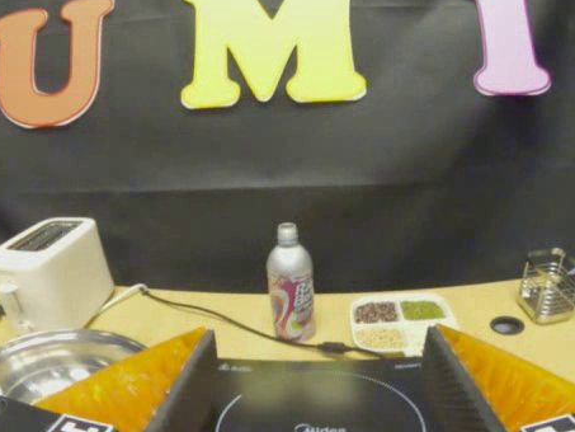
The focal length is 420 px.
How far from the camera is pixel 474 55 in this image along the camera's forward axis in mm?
687

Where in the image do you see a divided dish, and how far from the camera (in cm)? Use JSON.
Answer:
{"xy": [399, 323], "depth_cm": 59.4}

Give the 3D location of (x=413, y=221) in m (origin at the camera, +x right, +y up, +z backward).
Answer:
(0.251, -0.016, -0.798)

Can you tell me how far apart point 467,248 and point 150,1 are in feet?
2.921

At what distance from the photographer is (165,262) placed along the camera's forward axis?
34.30 inches

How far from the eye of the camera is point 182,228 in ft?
2.775

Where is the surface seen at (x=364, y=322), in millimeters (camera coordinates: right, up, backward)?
(117, -189, -613)

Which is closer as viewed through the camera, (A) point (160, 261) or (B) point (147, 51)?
(B) point (147, 51)

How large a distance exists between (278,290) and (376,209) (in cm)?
32.3

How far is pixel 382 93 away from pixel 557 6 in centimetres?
46.7

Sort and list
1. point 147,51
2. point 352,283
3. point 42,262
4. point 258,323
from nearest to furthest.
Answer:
point 42,262, point 258,323, point 147,51, point 352,283

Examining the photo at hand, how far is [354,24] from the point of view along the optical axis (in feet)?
2.300

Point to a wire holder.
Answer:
[547,289]

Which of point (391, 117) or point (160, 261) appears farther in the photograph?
point (160, 261)

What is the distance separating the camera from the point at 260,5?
708 millimetres

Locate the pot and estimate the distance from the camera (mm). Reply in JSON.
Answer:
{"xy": [39, 361], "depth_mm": 452}

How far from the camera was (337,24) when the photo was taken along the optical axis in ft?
2.318

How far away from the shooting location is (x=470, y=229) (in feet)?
2.593

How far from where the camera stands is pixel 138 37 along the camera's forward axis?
0.730 meters

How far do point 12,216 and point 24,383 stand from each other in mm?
547
